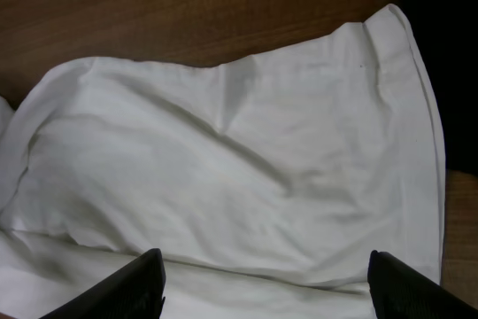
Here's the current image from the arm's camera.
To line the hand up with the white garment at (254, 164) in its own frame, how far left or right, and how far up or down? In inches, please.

Go 0.7 inches to the left and 1.6 inches down.

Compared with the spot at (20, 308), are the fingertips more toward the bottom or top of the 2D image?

The fingertips are closer to the top edge than the spot at (20, 308).

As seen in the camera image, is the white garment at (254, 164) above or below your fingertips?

The white garment at (254, 164) appears above the fingertips in the camera image.

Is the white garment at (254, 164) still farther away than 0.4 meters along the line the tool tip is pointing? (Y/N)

N

